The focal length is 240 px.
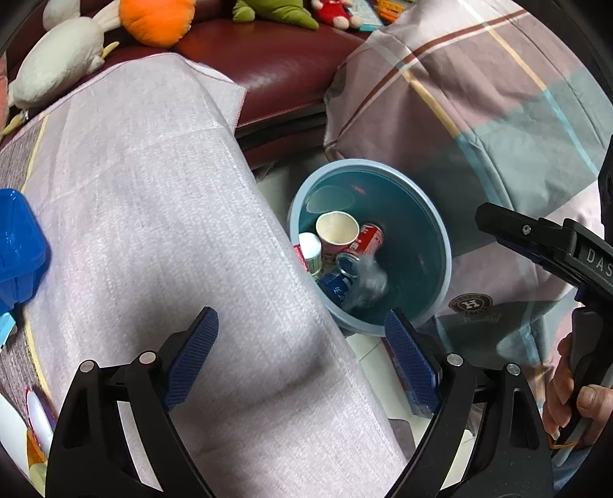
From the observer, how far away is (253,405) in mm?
130

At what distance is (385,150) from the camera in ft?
1.135

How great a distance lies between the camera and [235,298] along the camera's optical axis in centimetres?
15.3

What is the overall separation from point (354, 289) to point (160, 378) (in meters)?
0.366

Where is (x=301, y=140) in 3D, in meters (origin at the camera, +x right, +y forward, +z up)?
(0.005, 0.620, 0.311)

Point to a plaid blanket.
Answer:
[479, 96]

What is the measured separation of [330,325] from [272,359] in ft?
0.168

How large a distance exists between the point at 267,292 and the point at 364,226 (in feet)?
0.958

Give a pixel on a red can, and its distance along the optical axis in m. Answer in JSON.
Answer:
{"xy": [368, 239], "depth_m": 0.391}

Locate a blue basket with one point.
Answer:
[15,249]

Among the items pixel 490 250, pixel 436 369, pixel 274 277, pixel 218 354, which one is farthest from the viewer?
pixel 490 250

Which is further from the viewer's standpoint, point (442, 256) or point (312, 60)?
point (312, 60)

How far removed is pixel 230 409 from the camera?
0.411 ft

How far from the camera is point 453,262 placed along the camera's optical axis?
12.43 inches

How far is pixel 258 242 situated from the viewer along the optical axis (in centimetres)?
17.0

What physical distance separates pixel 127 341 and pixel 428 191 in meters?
0.412

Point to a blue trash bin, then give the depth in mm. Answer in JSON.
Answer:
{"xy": [446, 249], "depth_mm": 291}

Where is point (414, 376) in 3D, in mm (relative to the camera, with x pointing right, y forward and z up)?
(45, 75, -50)

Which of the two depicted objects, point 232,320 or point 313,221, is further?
point 313,221

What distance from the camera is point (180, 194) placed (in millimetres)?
167

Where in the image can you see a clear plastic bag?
[368, 284]

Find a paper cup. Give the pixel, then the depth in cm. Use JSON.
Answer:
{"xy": [337, 230], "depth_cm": 39.8}

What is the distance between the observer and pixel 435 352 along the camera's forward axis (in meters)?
0.073
